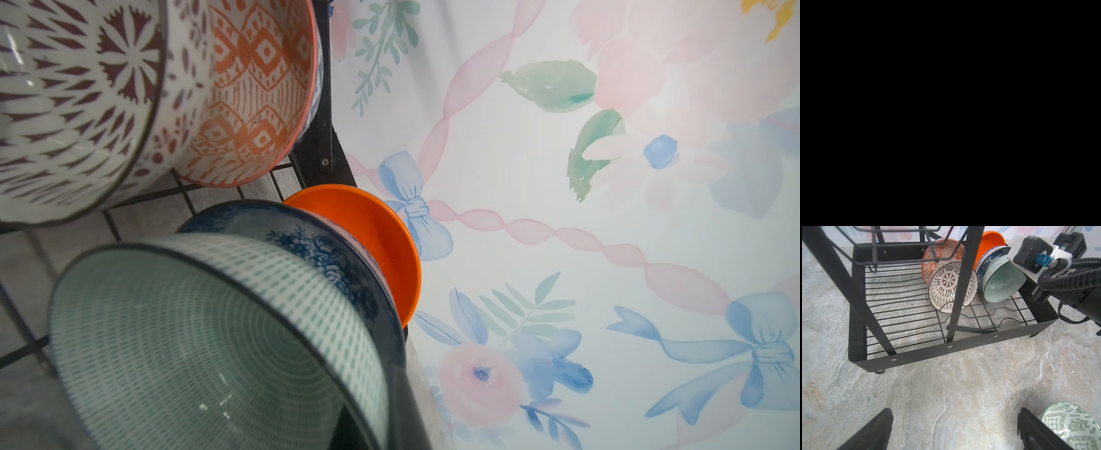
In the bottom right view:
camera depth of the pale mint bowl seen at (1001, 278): 32.2 cm
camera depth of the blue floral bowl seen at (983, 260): 29.1 cm
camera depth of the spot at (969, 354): 29.7 cm
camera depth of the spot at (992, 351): 30.8 cm
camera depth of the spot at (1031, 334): 31.4 cm
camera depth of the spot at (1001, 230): 51.8 cm
